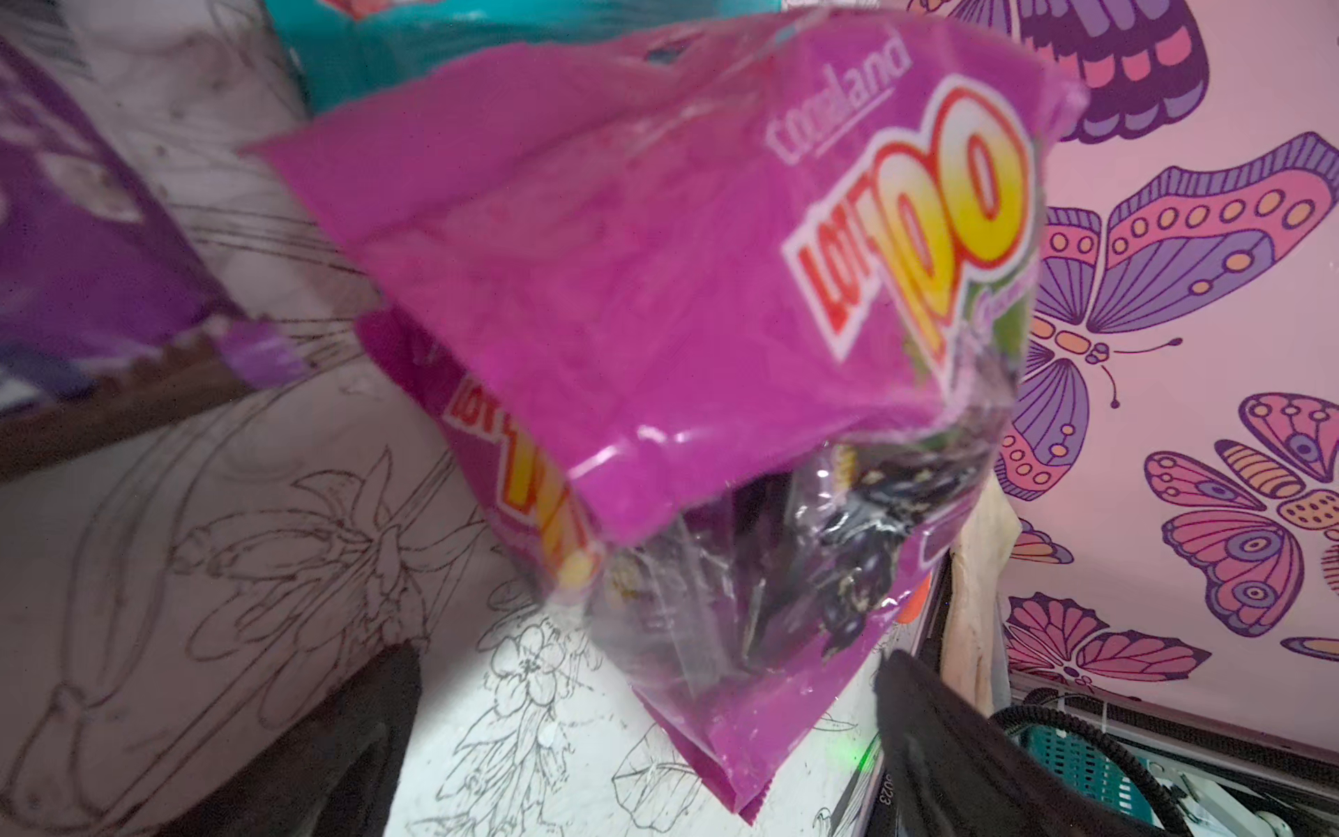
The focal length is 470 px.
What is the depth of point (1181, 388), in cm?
35.8
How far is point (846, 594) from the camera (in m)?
0.11
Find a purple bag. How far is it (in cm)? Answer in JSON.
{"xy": [694, 236], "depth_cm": 4.8}
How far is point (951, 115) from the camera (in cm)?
7.7
